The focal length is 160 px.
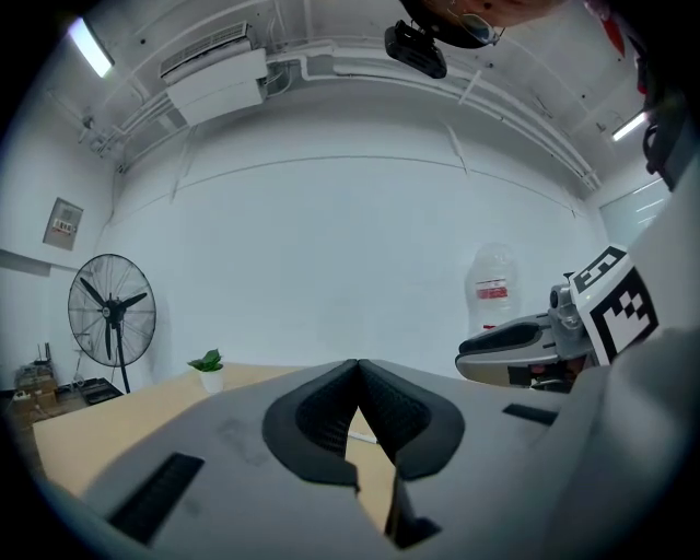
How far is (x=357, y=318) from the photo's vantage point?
86.0cm

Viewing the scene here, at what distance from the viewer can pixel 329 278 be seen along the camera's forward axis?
0.884 m

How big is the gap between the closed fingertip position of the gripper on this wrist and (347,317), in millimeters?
763

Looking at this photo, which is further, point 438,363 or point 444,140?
point 444,140

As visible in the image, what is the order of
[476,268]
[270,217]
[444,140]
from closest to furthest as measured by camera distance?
1. [476,268]
2. [270,217]
3. [444,140]

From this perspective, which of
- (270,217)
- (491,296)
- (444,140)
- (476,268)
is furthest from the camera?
(444,140)

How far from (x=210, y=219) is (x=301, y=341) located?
1.031 metres

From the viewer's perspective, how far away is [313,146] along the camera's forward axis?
103.2 cm

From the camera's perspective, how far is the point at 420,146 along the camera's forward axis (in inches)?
43.26

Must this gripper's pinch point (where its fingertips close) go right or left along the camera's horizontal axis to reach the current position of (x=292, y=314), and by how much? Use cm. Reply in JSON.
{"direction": "left", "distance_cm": 33.0}

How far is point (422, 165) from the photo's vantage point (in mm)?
1057

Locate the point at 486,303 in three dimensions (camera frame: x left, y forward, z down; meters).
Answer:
(-0.753, 0.782, 0.136)

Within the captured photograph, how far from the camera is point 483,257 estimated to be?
0.781m

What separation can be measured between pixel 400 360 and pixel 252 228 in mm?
1168

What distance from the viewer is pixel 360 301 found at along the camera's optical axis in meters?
0.875

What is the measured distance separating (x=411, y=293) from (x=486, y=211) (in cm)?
95.0

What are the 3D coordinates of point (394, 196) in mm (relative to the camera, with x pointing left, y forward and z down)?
(-268, 990, -542)

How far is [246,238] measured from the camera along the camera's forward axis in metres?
0.889

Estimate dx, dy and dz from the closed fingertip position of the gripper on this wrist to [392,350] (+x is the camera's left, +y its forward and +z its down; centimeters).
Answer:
(-20.4, 73.4, 33.3)

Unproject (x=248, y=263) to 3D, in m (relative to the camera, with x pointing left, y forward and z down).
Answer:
(0.606, 0.868, -0.096)

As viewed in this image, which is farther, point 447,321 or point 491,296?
point 447,321

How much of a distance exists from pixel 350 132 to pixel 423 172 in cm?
67.2

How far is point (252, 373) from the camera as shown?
66.4 centimetres

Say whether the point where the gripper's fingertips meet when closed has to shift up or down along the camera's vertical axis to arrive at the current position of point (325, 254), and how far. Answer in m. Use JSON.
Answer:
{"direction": "up", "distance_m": 0.194}

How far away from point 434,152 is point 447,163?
145 mm

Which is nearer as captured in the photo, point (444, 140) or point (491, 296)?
point (491, 296)

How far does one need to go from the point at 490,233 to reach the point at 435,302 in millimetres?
736
